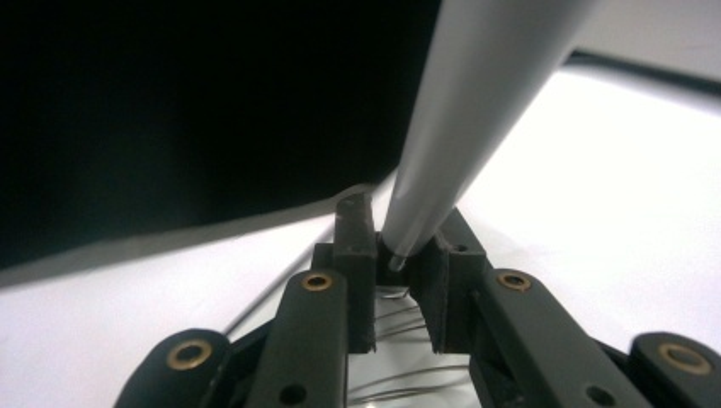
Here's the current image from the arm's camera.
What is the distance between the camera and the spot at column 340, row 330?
61 millimetres
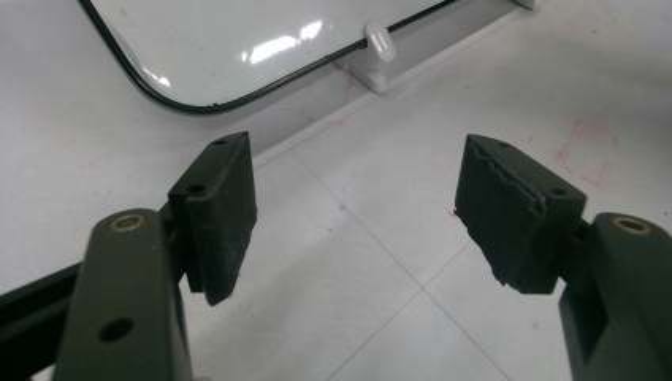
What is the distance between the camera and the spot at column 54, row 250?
140 millimetres
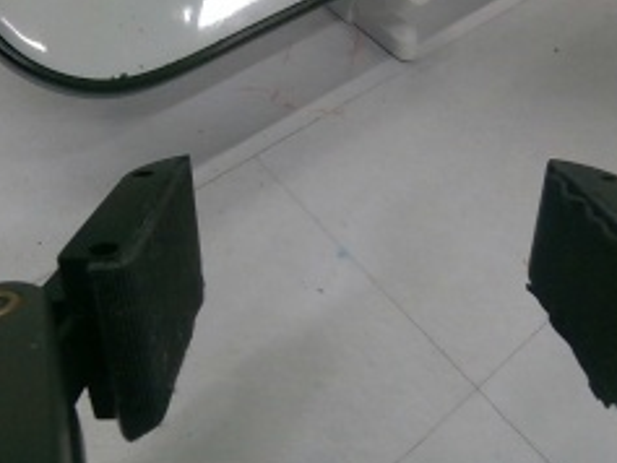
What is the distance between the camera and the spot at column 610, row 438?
131 millimetres
